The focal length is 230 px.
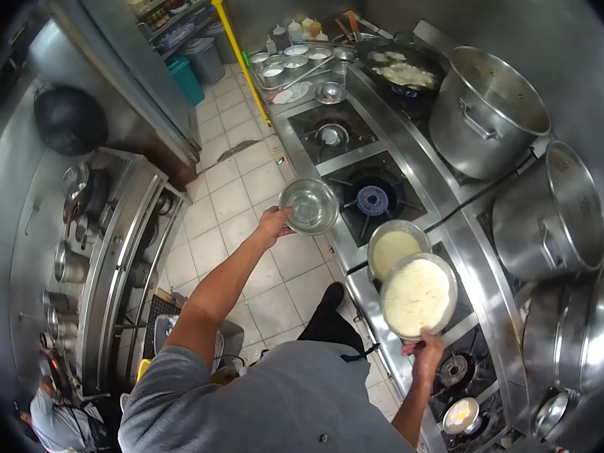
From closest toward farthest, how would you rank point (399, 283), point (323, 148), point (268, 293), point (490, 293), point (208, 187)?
point (399, 283) → point (490, 293) → point (323, 148) → point (268, 293) → point (208, 187)

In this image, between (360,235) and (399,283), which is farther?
(360,235)

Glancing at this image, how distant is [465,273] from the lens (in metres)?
0.677

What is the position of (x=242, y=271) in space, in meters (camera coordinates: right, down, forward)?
(-0.122, 0.092, 0.464)

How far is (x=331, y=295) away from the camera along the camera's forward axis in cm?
136.3

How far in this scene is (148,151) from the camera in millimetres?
1387

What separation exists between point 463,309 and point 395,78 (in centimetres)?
85.7

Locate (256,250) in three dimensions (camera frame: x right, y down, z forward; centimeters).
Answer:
(-10.1, 5.3, 51.0)

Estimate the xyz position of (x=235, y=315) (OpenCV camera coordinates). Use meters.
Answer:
(-0.470, 0.621, 1.492)

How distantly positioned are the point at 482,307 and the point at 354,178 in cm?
70.2

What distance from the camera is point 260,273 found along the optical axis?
1.518 meters

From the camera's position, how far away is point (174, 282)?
1.668m

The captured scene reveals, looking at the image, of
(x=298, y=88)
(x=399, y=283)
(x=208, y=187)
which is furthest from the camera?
(x=208, y=187)

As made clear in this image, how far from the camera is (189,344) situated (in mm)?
273

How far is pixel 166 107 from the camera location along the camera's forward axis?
4.802 feet

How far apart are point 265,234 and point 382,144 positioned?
63.2 cm

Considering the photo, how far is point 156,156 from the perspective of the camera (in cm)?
146.5

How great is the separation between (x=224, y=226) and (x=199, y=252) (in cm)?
29.5

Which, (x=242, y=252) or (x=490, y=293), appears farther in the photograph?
(x=490, y=293)

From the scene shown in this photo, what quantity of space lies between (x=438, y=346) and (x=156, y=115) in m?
1.996

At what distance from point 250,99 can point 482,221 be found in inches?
88.80

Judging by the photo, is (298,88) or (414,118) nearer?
(414,118)

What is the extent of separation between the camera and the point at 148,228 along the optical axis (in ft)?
5.919
